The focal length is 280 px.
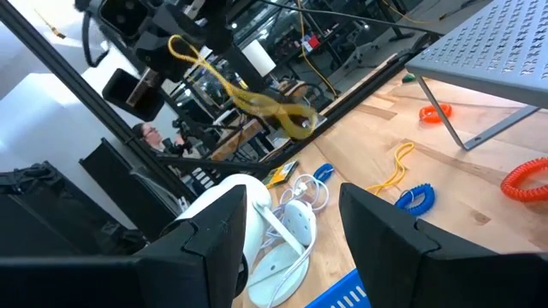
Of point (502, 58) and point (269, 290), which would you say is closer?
point (502, 58)

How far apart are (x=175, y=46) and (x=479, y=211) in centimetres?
34.3

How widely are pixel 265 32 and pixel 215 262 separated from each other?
12.661 feet

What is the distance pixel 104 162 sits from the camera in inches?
135.44

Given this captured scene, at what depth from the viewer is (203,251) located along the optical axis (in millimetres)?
61

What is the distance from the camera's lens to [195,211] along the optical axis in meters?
0.331

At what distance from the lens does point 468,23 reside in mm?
293

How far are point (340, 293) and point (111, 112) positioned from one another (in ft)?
2.317

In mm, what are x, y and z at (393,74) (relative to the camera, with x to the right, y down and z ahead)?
(321, -211, 744)

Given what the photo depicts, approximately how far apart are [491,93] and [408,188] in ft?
0.623

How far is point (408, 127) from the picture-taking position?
488 mm

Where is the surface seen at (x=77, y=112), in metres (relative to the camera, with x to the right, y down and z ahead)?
(-2.353, -0.495, 3.315)

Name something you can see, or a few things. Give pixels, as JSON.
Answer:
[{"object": "thin yellow rubber band", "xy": [256, 97]}]

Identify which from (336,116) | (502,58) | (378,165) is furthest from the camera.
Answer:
(336,116)

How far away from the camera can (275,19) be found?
358.2cm

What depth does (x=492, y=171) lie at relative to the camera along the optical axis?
0.980 feet

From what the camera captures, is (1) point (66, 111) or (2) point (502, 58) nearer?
(2) point (502, 58)

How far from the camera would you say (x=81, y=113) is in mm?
3331
